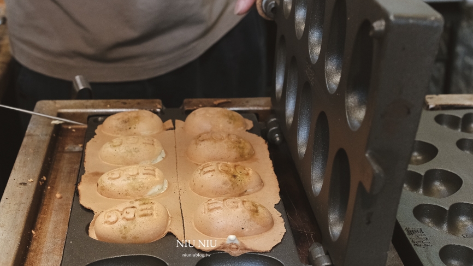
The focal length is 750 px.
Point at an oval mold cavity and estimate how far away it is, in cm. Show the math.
Position in the image: (359, 77)
Edge pixels: (353, 129), (366, 19)
Size in the image = √((366 − 353)² + (129 − 19)²) = 111 px
Real size ≈ 8.7 cm
Distance from the camera = focal length × real size ÷ size in the image = 750 × 8.7 ÷ 111 = 58.8 cm
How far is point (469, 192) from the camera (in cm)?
70.6
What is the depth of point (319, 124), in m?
0.664
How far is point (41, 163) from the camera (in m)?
0.737
